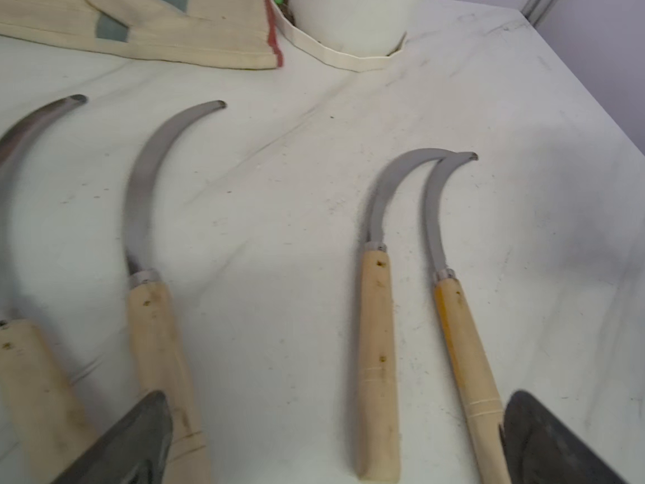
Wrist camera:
The handle seen at (478,391) is located 17.7 cm from the end effector's fingertips.
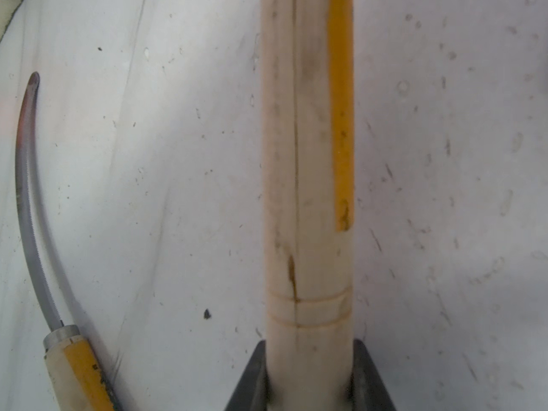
The grey blade seen at (25,139) is located 24.1 cm from the end effector's fingertips.
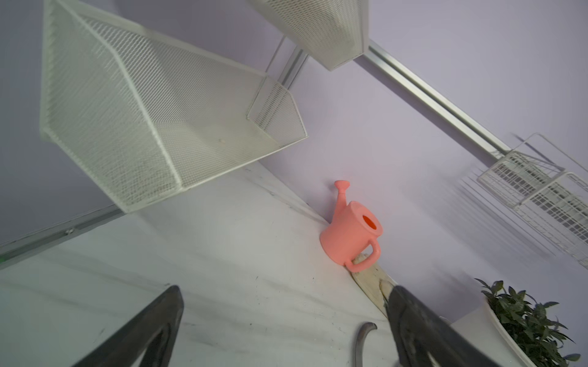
The handle seen at (354,268) is located 43.1 cm from the end effector's fingertips.
